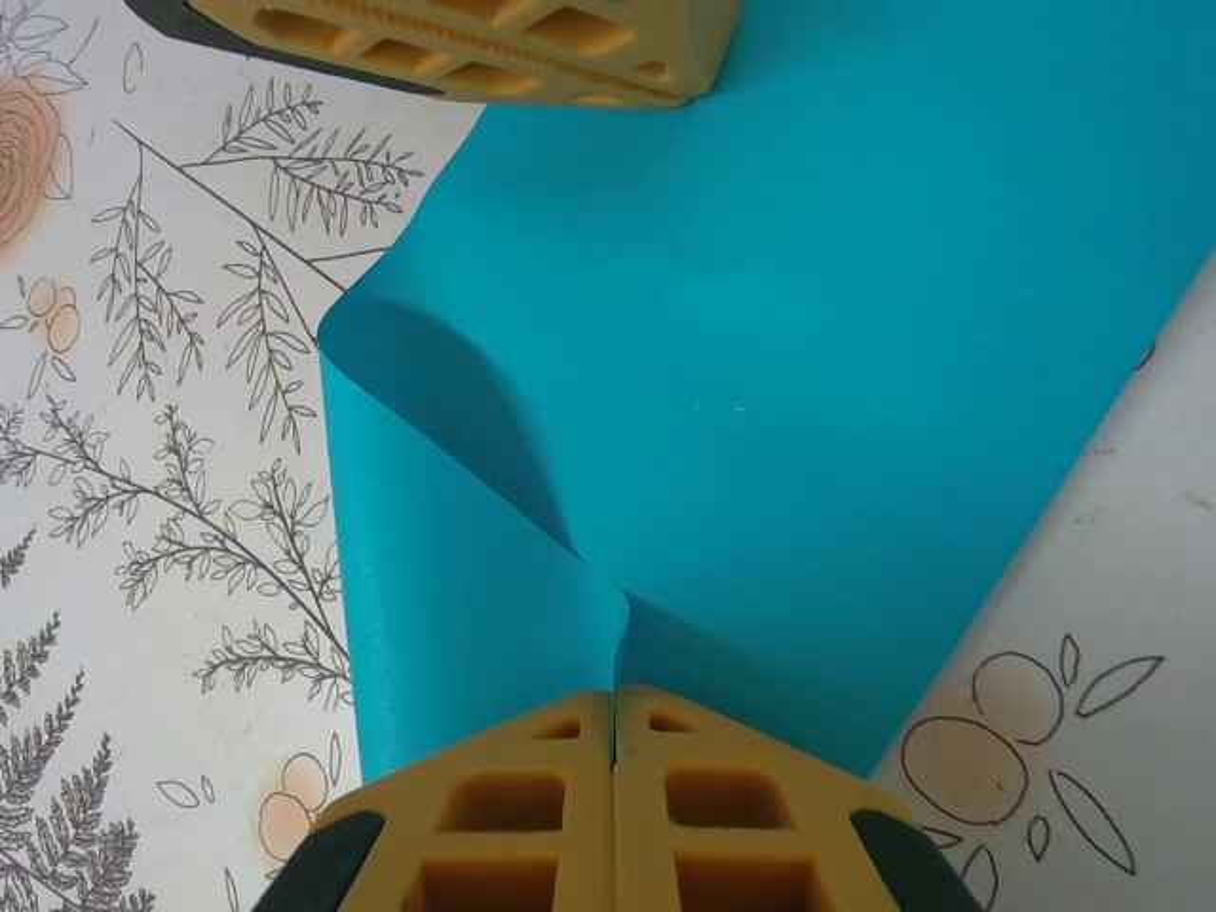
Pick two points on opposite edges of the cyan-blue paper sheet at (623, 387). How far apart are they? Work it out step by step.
Physical span ≈ 10.8 cm
Endpoints: (326, 390), (1122, 384)
Span in the image = √((1122 - 326)² + (390 - 384)²) = 796 px
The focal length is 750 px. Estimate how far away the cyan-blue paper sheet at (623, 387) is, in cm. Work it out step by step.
Distance from the camera = focal length · physical span / span in the image = 750 · 10.8 / 796 = 10.2 cm
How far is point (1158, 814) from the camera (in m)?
0.076
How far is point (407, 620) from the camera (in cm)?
10.6
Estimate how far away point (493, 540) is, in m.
0.105
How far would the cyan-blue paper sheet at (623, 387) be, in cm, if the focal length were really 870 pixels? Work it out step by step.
Distance from the camera = focal length · physical span / span in the image = 870 · 10.8 / 796 = 11.8 cm
